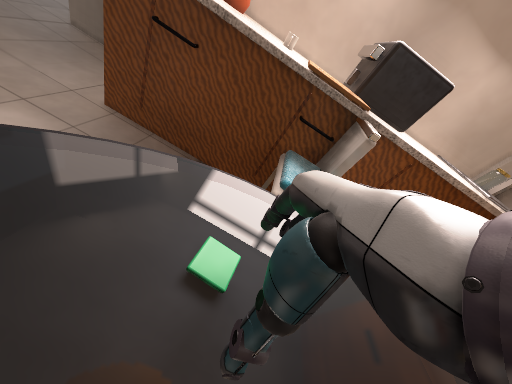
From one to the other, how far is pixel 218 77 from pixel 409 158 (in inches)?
51.08

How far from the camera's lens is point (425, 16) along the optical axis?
141.2 centimetres

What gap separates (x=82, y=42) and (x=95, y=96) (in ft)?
3.076

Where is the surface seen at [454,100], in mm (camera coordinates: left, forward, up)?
(-1740, 1664, 802)

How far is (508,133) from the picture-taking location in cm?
172.1

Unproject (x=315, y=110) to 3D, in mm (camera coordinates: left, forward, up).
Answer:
(-362, 1154, 495)

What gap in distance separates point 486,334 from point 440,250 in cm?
1.9

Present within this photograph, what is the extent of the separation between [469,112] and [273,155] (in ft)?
6.078

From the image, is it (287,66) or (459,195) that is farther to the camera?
(459,195)

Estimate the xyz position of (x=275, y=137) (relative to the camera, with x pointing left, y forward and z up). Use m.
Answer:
(-0.134, 1.307, 0.375)

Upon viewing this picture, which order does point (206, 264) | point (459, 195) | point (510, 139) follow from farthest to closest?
point (510, 139) → point (459, 195) → point (206, 264)

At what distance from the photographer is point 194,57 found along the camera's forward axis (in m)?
1.123

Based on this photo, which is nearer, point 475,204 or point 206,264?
point 206,264

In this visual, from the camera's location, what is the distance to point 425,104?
45.65 inches

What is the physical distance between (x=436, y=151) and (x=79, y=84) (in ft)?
10.654

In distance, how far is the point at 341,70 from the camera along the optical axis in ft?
5.602

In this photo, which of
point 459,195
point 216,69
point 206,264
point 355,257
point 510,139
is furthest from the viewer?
point 510,139

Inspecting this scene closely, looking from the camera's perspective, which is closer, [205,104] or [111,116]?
[205,104]

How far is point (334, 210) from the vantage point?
0.305 feet

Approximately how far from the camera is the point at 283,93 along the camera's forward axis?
1.136 m

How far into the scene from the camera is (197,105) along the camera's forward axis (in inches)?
50.79

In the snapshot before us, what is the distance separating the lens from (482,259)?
48mm

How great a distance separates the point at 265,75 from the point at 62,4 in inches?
112.33
